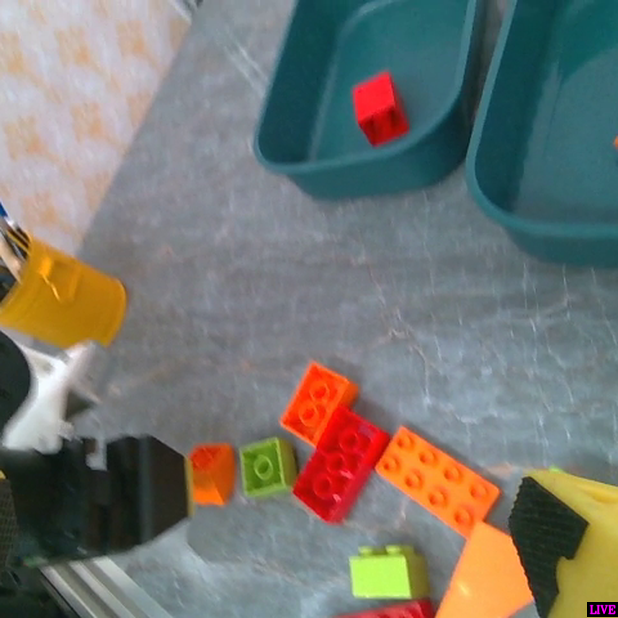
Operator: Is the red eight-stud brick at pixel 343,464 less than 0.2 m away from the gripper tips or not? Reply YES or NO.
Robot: NO
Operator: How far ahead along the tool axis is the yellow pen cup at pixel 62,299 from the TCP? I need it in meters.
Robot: 0.351 m
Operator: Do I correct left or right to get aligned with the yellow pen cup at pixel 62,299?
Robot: left
